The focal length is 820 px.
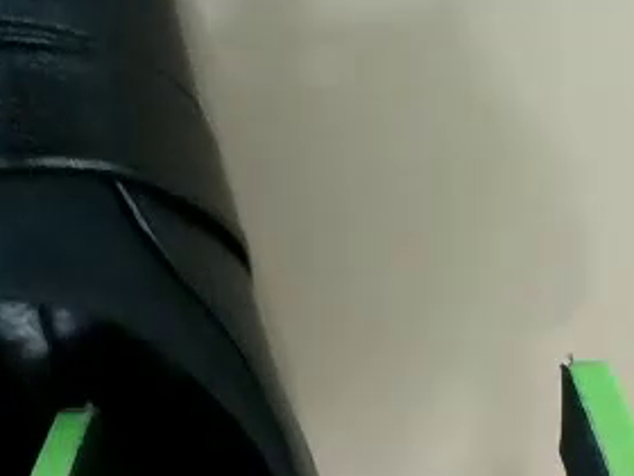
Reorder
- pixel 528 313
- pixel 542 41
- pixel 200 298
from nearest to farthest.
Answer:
pixel 200 298, pixel 542 41, pixel 528 313

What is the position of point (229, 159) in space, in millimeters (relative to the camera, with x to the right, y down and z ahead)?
(-21, -19, 200)

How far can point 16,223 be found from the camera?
10.9 centimetres

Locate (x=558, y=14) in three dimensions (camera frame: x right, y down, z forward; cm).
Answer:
(6.1, -5.6, 19.8)

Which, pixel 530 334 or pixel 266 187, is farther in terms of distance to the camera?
pixel 530 334

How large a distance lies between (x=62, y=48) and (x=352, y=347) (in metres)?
0.124

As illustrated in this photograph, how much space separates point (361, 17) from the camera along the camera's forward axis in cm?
19.3

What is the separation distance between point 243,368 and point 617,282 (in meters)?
0.143

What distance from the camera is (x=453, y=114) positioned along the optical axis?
0.666 feet

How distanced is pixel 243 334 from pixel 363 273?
3.70 inches

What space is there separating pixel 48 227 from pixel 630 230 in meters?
0.165

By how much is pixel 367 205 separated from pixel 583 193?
2.32 inches

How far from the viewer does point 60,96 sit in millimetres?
120

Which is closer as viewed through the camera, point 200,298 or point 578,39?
point 200,298

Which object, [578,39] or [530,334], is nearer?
[578,39]

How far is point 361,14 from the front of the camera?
19.3cm

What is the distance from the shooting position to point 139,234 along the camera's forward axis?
0.384ft

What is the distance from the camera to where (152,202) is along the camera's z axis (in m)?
0.122

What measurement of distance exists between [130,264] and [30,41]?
4.0cm

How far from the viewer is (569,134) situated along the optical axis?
0.682 feet

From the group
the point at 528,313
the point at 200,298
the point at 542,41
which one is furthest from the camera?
the point at 528,313

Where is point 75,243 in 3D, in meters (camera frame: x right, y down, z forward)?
(-0.033, 0.001, 0.110)

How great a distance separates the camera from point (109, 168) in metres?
0.119
